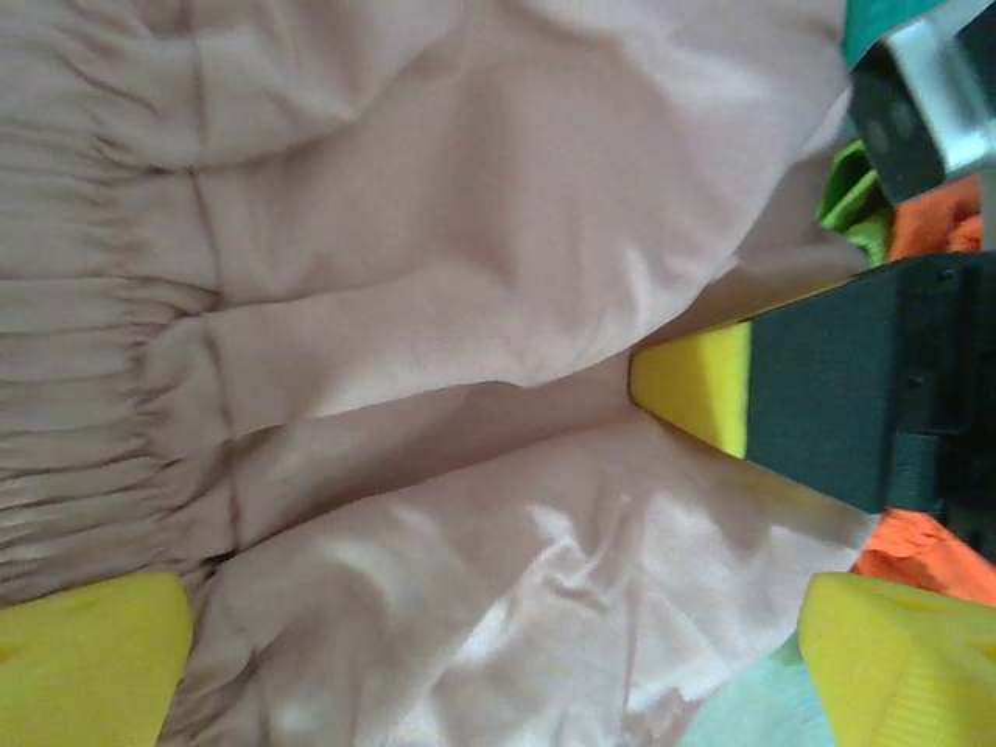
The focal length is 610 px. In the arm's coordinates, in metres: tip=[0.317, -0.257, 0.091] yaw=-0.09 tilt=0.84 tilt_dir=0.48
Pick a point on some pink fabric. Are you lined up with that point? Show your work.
Pink fabric: at (330, 248)
Spot straight below the gripper: (349, 544)
Error right in the image ≈ 0.006 m, ignoring height (the point only appears left of the landing spot because of the viewpoint)
Error up in the image ≈ 0.063 m
Image right, in the arm's axes = (cos(yaw), sin(yaw)) = (cos(-0.09), sin(-0.09)) = (0.996, -0.090)
Image up, in the arm's axes = (-sin(yaw), cos(yaw)) = (0.090, 0.996)
Move = error right · image right + error up · image up = 0.006 · (0.996, -0.090) + 0.063 · (0.090, 0.996) = (0.012, 0.062) m
Target = tip + move = (0.317, -0.257) + (0.012, 0.062) = (0.329, -0.195) m
Length of the move = √(0.012² + 0.062²) = 0.063 m
Lined up (within 0.02 m)? 0.063 ≥ 0.02, so no
